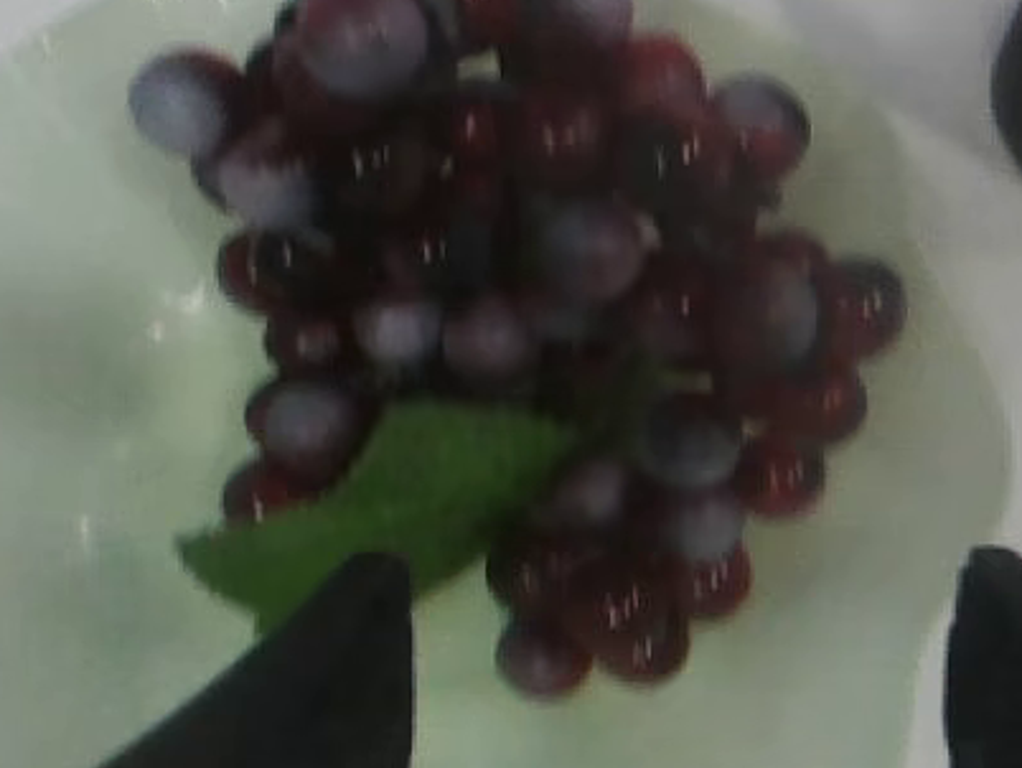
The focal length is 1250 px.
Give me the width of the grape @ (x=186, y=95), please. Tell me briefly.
Maybe 1.7 cm.
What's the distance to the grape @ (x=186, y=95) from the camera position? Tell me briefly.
Approximately 19.8 cm.
